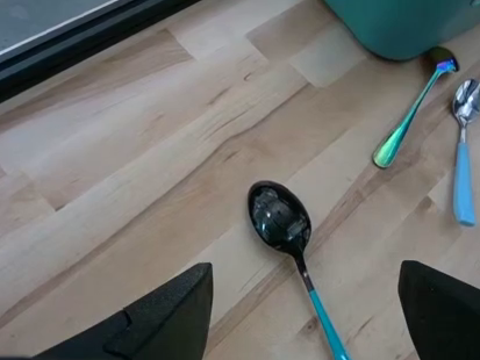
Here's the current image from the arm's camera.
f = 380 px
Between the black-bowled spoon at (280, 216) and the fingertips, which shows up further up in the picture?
In the picture, the black-bowled spoon at (280, 216) appears further up.
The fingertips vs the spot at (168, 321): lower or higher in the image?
In the image, the fingertips appear higher than the spot at (168, 321).
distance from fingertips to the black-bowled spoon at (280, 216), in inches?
Distance is 6.6 inches.
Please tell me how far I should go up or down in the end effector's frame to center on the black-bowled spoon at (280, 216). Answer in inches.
It's 1.7 inches down in the gripper's frame.
